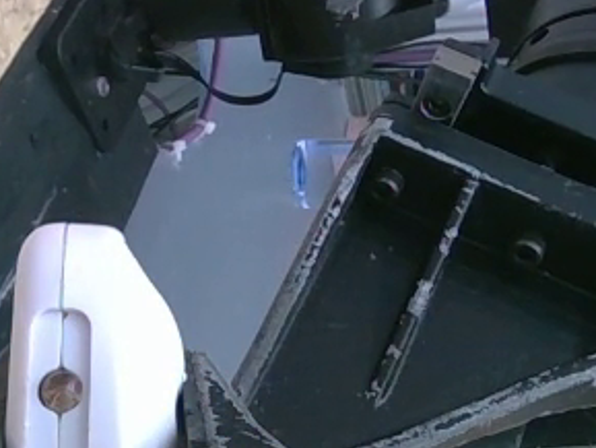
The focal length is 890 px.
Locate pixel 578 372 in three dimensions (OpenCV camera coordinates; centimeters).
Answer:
(4.9, 2.6, 16.7)

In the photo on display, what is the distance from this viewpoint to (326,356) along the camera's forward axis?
0.533ft

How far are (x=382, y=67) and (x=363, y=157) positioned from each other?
277mm

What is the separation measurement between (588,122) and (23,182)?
257 millimetres

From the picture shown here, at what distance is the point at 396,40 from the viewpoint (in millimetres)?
424

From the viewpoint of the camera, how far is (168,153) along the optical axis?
511mm

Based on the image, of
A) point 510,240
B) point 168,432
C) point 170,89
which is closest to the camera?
point 168,432

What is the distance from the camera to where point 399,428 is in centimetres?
16.0

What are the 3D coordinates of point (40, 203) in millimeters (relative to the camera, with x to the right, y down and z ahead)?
(-116, -9, 384)

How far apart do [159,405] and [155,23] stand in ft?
1.23

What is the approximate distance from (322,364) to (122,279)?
0.209ft

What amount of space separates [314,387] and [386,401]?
1.3cm

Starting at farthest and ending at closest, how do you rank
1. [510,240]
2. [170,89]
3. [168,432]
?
[170,89] > [510,240] > [168,432]

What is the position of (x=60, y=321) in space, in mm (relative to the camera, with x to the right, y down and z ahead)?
(-28, 12, 102)

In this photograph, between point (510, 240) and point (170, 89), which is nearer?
point (510, 240)

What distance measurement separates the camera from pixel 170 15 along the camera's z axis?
442mm

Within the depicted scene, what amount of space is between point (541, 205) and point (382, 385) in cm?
4.5

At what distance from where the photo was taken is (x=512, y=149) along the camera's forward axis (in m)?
0.19

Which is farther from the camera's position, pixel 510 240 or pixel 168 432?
pixel 510 240

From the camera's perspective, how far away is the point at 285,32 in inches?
16.22

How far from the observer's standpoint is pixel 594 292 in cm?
17.9

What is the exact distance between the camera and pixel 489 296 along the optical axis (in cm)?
17.5
